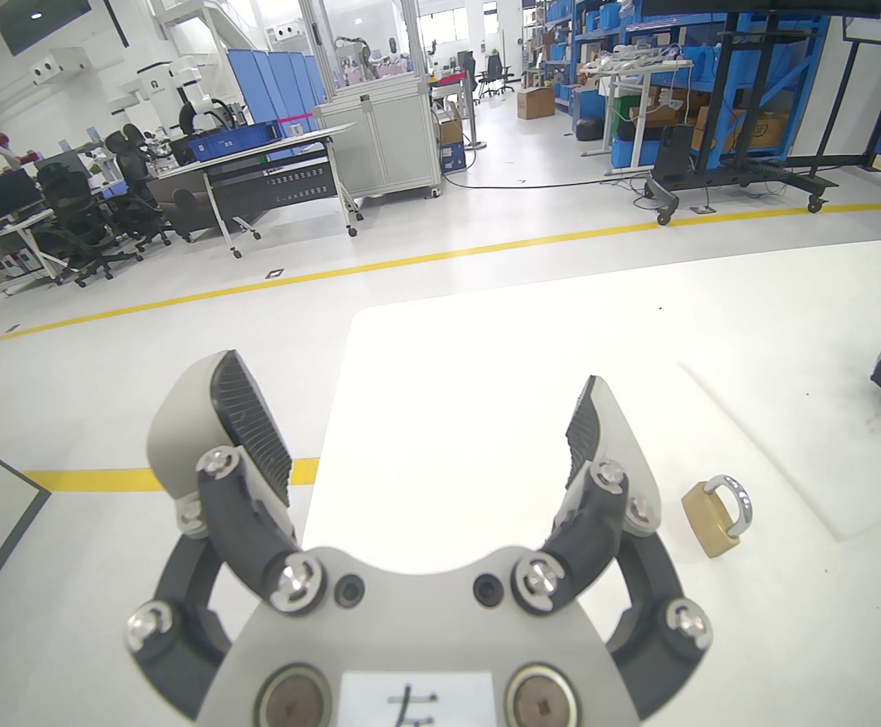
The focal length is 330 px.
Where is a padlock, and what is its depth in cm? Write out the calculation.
Location: (716, 520)
Opposite edges: (705, 481), (736, 544)
Span in the image = sqrt((736 - 705)**2 + (544 - 481)**2) = 70 px
Real span ~ 4.4 cm
Distance from the camera = focal length * real span / span in the image = 330 * 4.4 / 70 = 20.7 cm
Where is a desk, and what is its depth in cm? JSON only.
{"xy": [516, 331], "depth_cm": 41.6}
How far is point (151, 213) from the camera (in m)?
3.45
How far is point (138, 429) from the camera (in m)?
1.50
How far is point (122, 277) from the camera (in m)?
3.04
